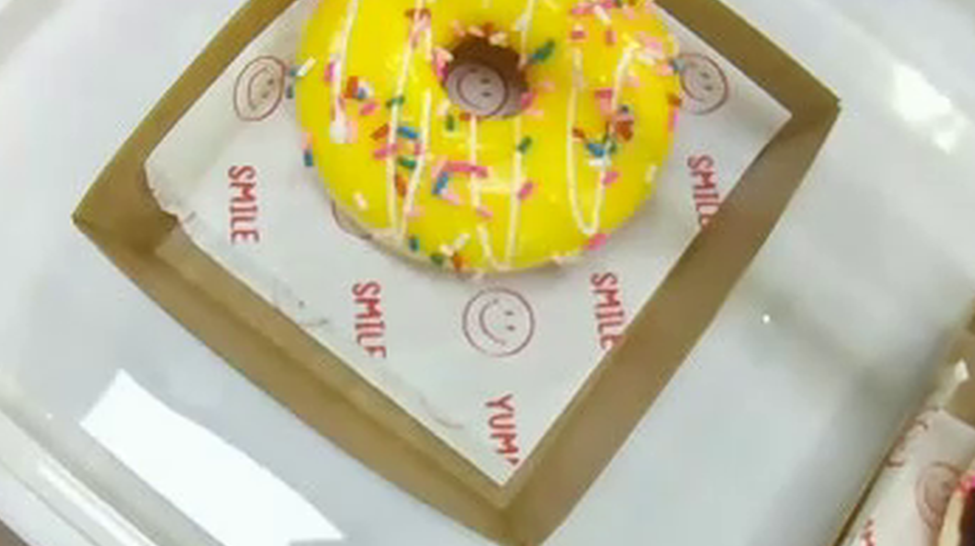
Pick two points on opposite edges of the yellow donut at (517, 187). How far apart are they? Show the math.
Physical size ≈ 9.1 cm
Opposite edges: (296, 85), (676, 97)
Size in pixels = √((676 − 296)² + (97 − 85)²) = 380 px
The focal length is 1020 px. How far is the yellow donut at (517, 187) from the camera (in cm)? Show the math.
Distance = focal length × physical size / size in pixels = 1020 × 9.1 / 380 = 24.4 cm
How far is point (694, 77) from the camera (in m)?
0.258
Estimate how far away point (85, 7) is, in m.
0.249
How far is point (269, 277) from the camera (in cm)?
24.7
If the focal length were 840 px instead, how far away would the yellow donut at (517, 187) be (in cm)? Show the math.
Distance = focal length × physical size / size in pixels = 840 × 9.1 / 380 = 20.1 cm
